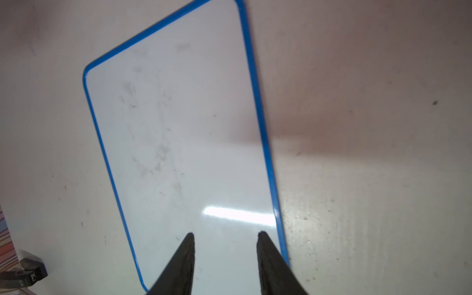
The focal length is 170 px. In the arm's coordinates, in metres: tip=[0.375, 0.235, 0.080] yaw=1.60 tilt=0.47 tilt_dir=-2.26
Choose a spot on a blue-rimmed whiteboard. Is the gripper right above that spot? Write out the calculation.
Blue-rimmed whiteboard: at (172, 92)
Spot straight below the gripper: (255, 192)
Offset right in the picture ≈ -0.088 m
Offset up in the picture ≈ 0.090 m
Picture right, in the arm's axes = (cos(yaw), sin(yaw)) = (cos(1.60), sin(1.60)) = (-0.029, 1.000)
Picture up, in the arm's axes = (-sin(yaw), cos(yaw)) = (-1.000, -0.029)
Move = offset right × picture right + offset up × picture up = -0.088 × (-0.029, 1.000) + 0.090 × (-1.000, -0.029) = (-0.087, -0.091) m
Target = tip + move = (0.375, 0.235) + (-0.087, -0.091) = (0.288, 0.144) m
Distance to move = √((-0.087)² + (-0.091)²) = 0.126 m
Lined up (within 0.02 m)? 0.126 ≥ 0.02, so no
